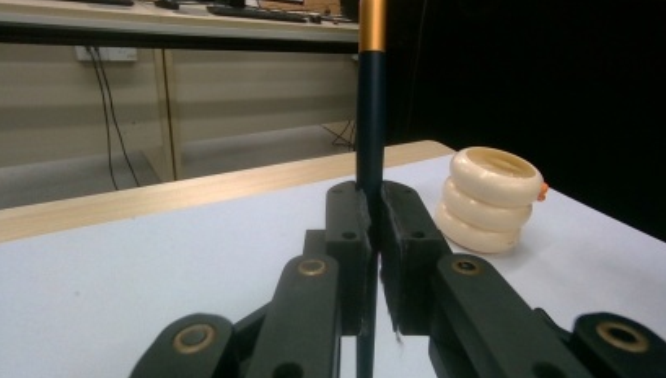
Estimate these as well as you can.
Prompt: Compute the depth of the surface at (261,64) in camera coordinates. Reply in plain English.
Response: 5.1 feet from the camera.

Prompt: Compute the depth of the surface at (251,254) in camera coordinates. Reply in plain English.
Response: 1.2 feet from the camera.

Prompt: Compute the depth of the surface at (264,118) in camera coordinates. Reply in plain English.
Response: 5.5 feet from the camera.

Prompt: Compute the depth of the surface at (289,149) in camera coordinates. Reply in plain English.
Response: 7.0 feet from the camera.

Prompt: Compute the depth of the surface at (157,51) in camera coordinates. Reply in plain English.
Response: 4.2 feet from the camera.

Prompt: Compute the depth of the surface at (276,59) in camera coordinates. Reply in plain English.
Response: 5.2 feet from the camera.

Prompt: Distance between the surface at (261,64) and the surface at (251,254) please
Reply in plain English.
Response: My estimate is 4.4 feet.

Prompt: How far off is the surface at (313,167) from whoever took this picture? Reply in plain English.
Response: Somewhere near 1.9 feet.

